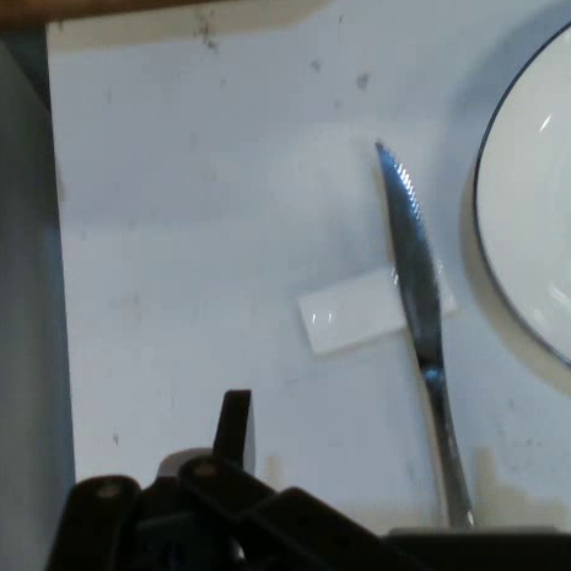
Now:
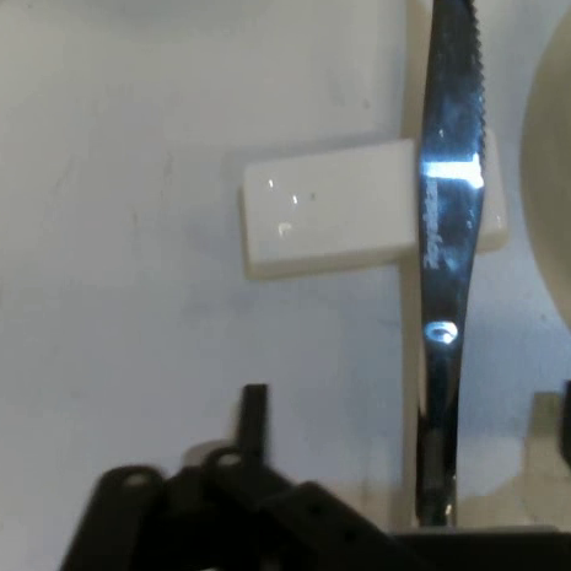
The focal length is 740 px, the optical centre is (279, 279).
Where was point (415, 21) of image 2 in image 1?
[382, 185]
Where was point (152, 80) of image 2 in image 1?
[234, 250]
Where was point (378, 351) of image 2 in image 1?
[399, 390]
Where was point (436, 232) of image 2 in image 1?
[416, 316]
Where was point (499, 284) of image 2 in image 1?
[462, 337]
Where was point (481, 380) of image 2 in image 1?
[462, 397]
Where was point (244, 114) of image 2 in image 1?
[292, 261]
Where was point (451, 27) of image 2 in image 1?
[399, 198]
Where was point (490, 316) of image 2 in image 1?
[460, 358]
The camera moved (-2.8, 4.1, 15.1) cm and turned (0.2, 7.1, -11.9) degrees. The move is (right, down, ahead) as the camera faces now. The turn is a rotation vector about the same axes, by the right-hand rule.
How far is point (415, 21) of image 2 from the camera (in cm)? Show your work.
In image 1: (382, 185)
Lens distortion: small
Corrected for the turn = (382, 185) rotated by (-0.2, -7.1, 11.9) degrees = (307, 202)
Disparity in y = 202 − 21 = 181 px
Pixels from centre = 202 − 279 = -77 px
Depth = (focal length × move down − pixels from centre × move ahead) ÷ disparity = (740 × 4.1 − (-77) × 15.1) ÷ 181 = (3034 − (-1162.7)) ÷ 181 = 4196.7 ÷ 181 = 23.2 cm
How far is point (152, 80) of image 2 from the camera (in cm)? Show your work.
In image 1: (234, 250)
Lens distortion: small
Corrected for the turn = (234, 250) rotated by (-0.2, -7.1, 11.9) degrees = (148, 234)
Disparity in y = 234 − 80 = 154 px
Pixels from centre = 234 − 279 = -45 px
Depth = (focal length × move down − pixels from centre × move ahead) ÷ disparity = (740 × 4.1 − (-45) × 15.1) ÷ 154 = (3034 − (-679.5)) ÷ 154 = 3713.5 ÷ 154 = 24.1 cm
